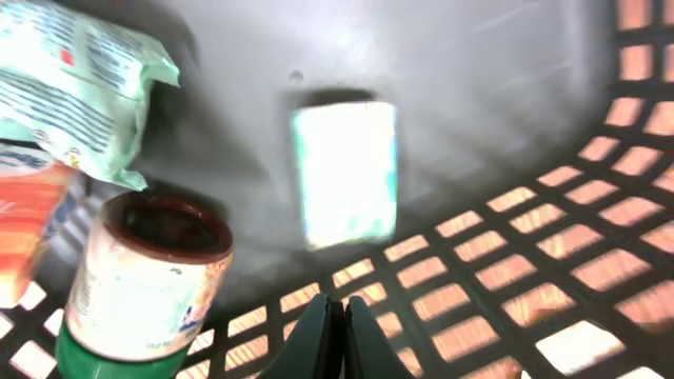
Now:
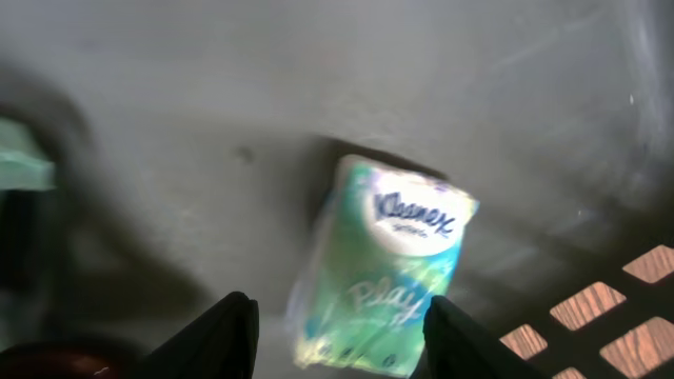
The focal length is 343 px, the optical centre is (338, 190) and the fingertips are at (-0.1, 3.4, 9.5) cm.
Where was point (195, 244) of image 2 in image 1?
[260, 137]
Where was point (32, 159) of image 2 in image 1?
[172, 65]
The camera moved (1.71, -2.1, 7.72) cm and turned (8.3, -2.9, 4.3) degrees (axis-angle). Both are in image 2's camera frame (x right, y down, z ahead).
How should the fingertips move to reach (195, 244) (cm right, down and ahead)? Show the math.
In image 1: (260, 137)
Lens distortion: small
Without the rotation = (260, 137) rotated by (-8.3, 2.9, -4.3) degrees = (277, 193)
Shift in x = 277 - 195 = 82 px
Pixels from centre = 277 - 338 = -61 px
Depth = (focal length × move right - pixels from centre × move ahead) / shift = (343 × 1.71 - (-61) × 7.72) / 82 = (586.53 - (-470.92)) / 82 = 1057.45 / 82 = 12.9 cm
Right of the camera = (x - centre x) × depth / focal length = (195 - 338) × 12.9 / 343 = -5.4 cm
Down from the camera = (y - centre y) × depth / focal length = (244 - 190) × 12.9 / 343 = 2.0 cm
From the fingertips = (right, down, depth) - fingertips = (-5.4, 2.0, 12.9) - (-0.1, 3.4, 9.5) = (-5.3, -1.4, 3.4) cm
Between the fingers? no
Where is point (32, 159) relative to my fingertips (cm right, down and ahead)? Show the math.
In image 1: (172, 65)
Lens distortion: small
Without the rotation = (172, 65) rotated by (-8.3, 2.9, -4.3) degrees = (192, 132)
Shift in x = 192 - 32 = 160 px
Pixels from centre = 192 - 338 = -146 px
Depth = (focal length × move right - pixels from centre × move ahead) / shift = (343 × 1.71 - (-146) × 7.72) / 160 = (586.53 - (-1127.12)) / 160 = 1713.65 / 160 = 10.7 cm
Right of the camera ≈ -9.7 cm
Down from the camera ≈ -1.0 cm
From the fingertips = (right, down, depth) - fingertips = (-9.7, -1.0, 10.7) - (-0.1, 3.4, 9.5) = (-9.6, -4.4, 1.2) cm
Between the fingers? no
